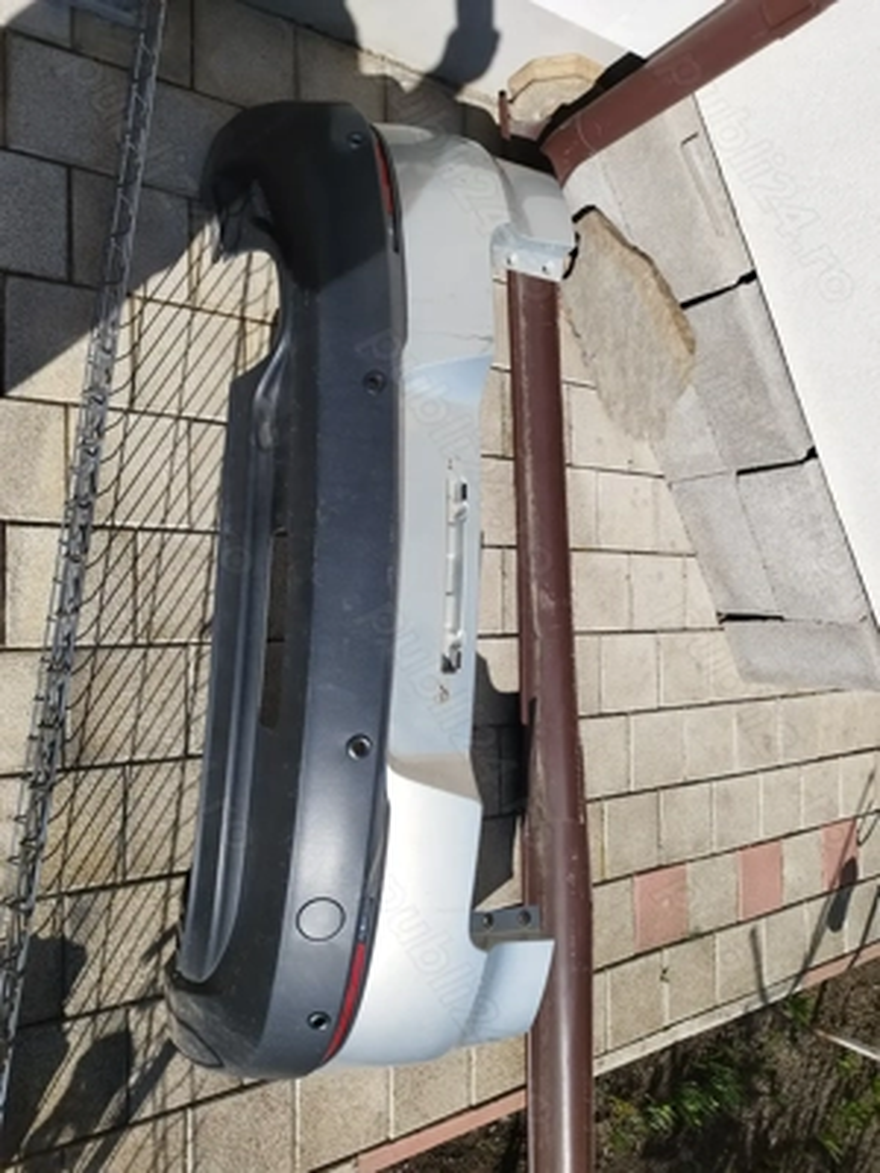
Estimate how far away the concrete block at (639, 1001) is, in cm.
204.0
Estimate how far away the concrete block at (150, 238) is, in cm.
143.7
